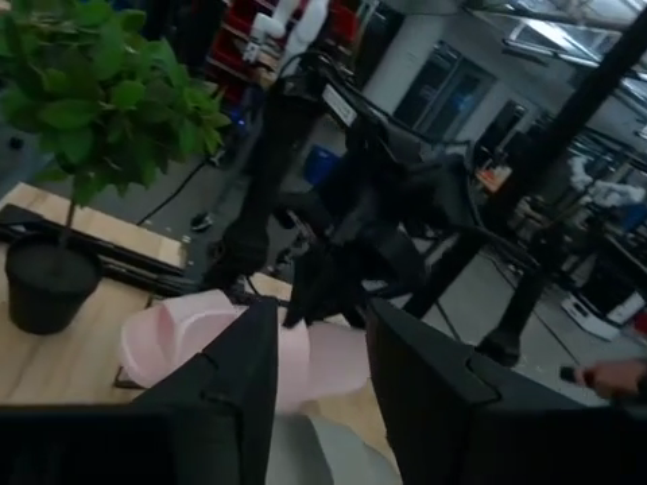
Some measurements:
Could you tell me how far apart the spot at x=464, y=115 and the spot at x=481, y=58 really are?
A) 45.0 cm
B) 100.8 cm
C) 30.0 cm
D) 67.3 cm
D) 67.3 cm

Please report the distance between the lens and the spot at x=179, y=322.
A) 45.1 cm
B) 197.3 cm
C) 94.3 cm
A) 45.1 cm

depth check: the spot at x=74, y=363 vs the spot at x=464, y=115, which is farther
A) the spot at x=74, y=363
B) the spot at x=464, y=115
B) the spot at x=464, y=115

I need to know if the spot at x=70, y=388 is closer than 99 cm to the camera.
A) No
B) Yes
B) Yes

